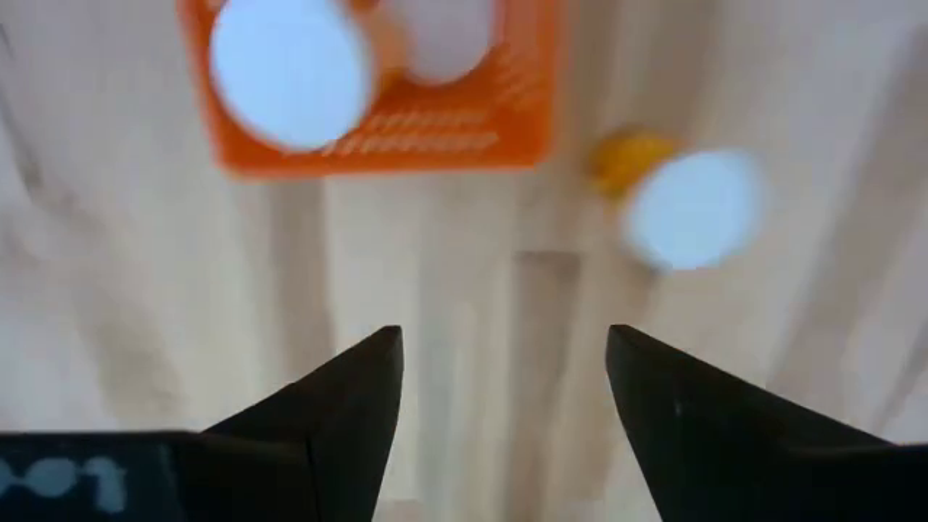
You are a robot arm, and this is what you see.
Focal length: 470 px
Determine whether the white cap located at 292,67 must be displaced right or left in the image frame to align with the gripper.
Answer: Right
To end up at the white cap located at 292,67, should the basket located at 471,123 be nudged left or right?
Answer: Left
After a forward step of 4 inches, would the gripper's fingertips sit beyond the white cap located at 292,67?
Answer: Yes
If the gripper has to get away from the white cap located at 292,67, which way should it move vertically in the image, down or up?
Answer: Down
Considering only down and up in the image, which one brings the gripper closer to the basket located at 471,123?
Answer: Up
